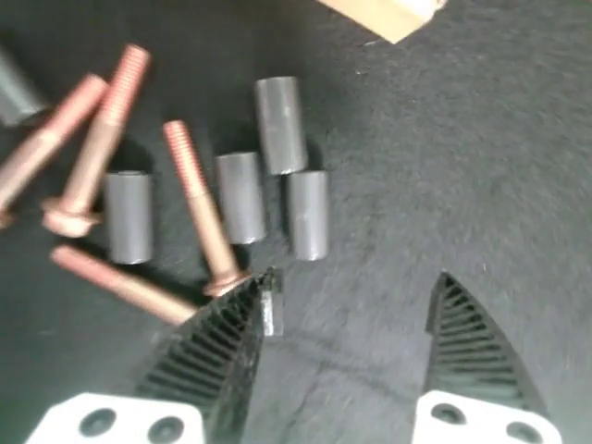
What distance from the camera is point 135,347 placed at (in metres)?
0.193

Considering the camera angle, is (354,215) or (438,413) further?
(354,215)

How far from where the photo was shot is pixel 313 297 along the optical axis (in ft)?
0.632

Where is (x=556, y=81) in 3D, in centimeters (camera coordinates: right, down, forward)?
(10.7, -6.0, 17.9)

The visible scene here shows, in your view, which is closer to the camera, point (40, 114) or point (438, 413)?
point (438, 413)

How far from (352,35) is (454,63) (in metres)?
0.044

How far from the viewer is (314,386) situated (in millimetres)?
202

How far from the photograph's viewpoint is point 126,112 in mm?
172

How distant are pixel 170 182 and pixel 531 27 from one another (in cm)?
16.5

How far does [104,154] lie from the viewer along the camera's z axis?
0.162 meters

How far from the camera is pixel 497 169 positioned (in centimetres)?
18.5

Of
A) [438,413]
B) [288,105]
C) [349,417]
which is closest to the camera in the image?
[438,413]

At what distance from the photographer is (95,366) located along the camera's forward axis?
0.194 m

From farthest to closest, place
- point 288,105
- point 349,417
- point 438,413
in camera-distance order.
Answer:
point 349,417 → point 288,105 → point 438,413

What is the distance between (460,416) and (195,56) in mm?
157

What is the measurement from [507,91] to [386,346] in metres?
0.126

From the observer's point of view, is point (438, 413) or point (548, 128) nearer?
point (438, 413)

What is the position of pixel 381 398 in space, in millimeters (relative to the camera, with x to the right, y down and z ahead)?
(37, 86, 205)

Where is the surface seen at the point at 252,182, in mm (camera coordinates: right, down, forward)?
(-21, -16, 163)

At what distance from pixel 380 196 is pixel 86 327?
0.477ft

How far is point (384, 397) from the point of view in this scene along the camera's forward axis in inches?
8.08

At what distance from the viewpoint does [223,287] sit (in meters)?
0.174

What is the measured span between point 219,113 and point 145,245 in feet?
0.204
